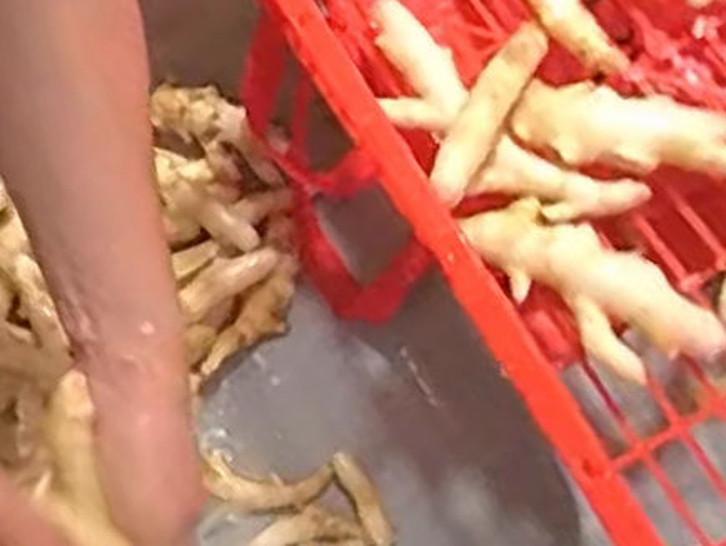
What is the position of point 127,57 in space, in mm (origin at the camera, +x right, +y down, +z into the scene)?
(-90, -82, 387)

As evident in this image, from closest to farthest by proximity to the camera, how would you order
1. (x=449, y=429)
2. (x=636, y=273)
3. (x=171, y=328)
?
(x=171, y=328)
(x=636, y=273)
(x=449, y=429)

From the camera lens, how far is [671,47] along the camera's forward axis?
519 millimetres

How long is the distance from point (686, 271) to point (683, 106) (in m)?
0.079

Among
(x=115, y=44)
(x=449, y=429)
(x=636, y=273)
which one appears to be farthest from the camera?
(x=449, y=429)

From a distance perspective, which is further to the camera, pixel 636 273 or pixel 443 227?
pixel 636 273

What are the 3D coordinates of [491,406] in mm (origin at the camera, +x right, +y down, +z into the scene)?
(76, 79, 620)

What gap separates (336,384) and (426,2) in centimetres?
24.1

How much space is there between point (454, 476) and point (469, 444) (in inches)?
0.84

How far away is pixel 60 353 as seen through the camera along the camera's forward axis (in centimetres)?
61.7

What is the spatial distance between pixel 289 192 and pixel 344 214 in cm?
3.8

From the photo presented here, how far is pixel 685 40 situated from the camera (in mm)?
514

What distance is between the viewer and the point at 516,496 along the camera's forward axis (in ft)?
1.992

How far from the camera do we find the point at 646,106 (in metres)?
0.496

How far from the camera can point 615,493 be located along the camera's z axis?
1.163 ft

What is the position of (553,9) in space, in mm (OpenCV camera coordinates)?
(93, -129, 512)

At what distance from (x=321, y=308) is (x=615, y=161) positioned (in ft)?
0.799

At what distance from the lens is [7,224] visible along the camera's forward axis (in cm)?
66.1

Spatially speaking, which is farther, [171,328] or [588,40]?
[588,40]

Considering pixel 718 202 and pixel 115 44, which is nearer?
pixel 115 44

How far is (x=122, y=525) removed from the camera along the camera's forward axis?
1.403 ft

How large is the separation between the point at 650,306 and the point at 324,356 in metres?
0.243

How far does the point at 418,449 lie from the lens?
2.070 feet
